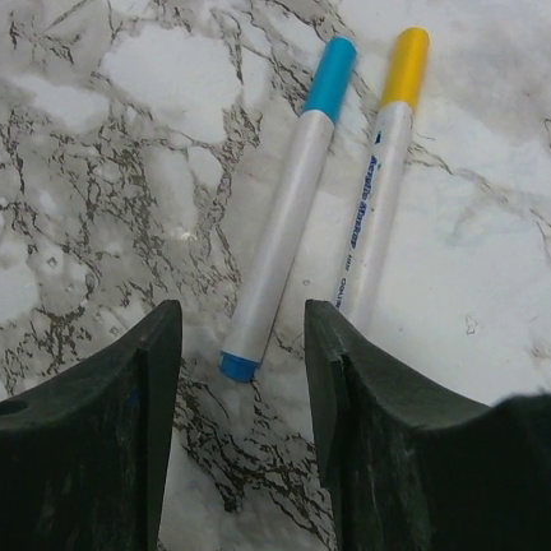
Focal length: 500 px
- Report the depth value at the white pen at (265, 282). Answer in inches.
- about 6.5 inches
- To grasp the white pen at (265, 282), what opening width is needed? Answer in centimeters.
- about 1.3 centimeters
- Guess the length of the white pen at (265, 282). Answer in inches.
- about 4.9 inches
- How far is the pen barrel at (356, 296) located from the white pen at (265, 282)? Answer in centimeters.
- about 3.0 centimeters
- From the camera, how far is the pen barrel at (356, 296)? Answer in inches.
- about 6.2 inches
